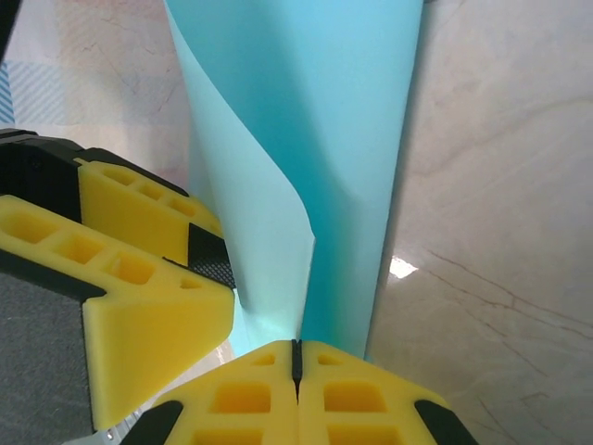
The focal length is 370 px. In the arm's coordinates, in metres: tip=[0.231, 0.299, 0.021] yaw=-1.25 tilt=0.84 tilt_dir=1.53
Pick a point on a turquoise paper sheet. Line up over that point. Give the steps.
Turquoise paper sheet: pixel (297, 83)
Spot straight below the gripper: (329, 343)
Offset right in the picture ~ -0.010 m
Offset up in the picture ~ 0.070 m
Picture right, in the arm's axes = (cos(yaw), sin(yaw)) = (cos(-1.25), sin(-1.25)) = (0.315, -0.949)
Picture up, in the arm's axes = (-sin(yaw), cos(yaw)) = (0.949, 0.315)
Move = offset right * picture right + offset up * picture up = -0.010 * (0.315, -0.949) + 0.070 * (0.949, 0.315) = (0.063, 0.032) m
Target = tip + move = (0.231, 0.299) + (0.063, 0.032) = (0.294, 0.331) m
Distance to move = sqrt(0.063**2 + 0.032**2) = 0.071 m
Lined up before the move (within 0.02 m)? 0.071 >= 0.02, so no
